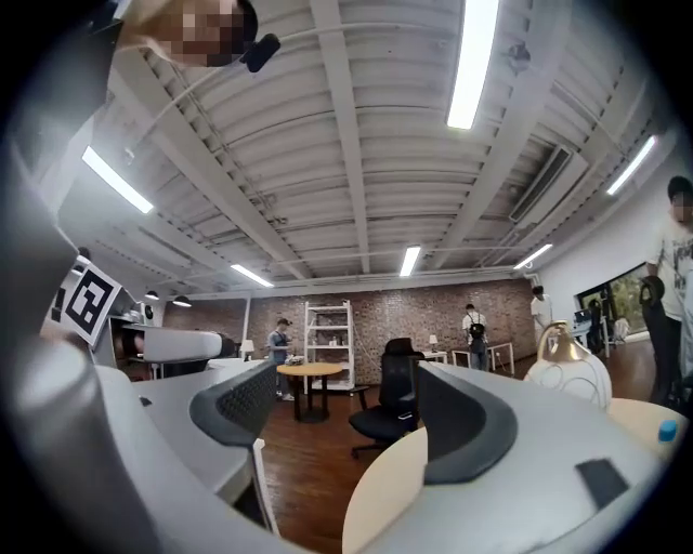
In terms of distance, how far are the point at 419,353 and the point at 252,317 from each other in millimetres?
4588

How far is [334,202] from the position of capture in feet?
7.24

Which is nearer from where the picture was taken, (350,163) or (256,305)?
(350,163)

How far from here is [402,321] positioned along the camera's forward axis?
12.648ft

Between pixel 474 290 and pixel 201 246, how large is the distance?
680.8 centimetres

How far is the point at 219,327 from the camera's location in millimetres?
4259

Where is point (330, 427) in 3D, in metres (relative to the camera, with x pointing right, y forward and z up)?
(-0.241, 1.658, -1.928)

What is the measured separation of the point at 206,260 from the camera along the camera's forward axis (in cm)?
286.7

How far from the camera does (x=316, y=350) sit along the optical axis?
151.80 inches

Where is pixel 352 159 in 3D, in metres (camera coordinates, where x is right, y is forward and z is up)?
(0.029, 1.325, 1.130)

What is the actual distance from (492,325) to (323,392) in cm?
447.4

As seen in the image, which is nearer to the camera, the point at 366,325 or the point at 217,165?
the point at 217,165

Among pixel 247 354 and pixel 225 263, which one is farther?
pixel 225 263

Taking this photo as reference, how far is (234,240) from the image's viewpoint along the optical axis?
2785mm

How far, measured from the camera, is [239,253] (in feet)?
10.62

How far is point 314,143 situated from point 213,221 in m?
2.14

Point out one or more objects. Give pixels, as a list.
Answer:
- globe (569,373)

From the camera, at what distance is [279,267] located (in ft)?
12.69
